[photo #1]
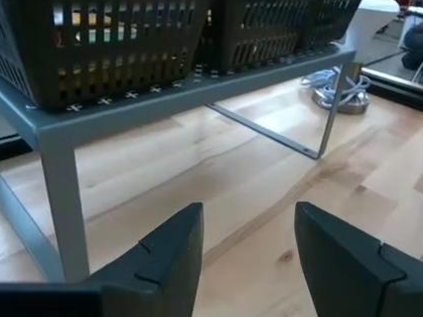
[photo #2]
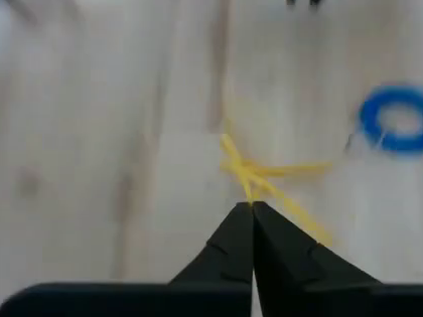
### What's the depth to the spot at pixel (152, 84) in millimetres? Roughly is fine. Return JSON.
{"answer_mm": 229}

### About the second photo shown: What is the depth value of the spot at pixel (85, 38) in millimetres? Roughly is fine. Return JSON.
{"answer_mm": 245}

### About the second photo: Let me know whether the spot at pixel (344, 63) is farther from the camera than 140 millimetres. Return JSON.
{"answer": true}

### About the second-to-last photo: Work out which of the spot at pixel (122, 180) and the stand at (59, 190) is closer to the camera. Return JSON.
{"answer": "stand at (59, 190)"}

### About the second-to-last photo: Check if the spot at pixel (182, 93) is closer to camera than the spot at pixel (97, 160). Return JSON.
{"answer": true}

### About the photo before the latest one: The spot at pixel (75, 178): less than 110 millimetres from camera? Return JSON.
{"answer": false}

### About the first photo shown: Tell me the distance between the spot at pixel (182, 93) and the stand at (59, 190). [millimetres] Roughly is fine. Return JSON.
{"answer_mm": 85}

